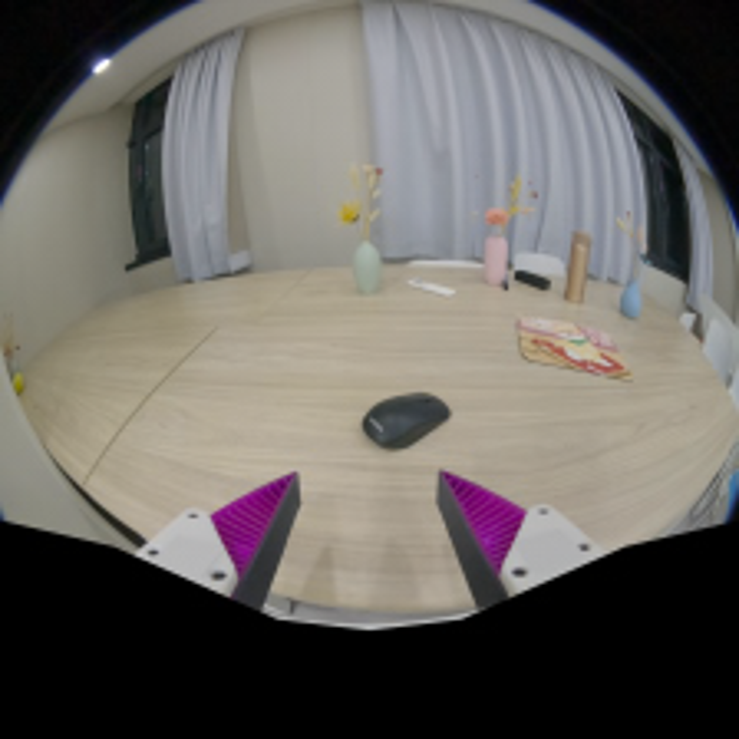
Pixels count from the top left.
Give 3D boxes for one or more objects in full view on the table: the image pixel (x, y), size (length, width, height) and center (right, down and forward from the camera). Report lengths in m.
1. black computer mouse: [404, 420]; [0.095, 0.049, 0.030]; [0.043, 0.058, 0.321] m

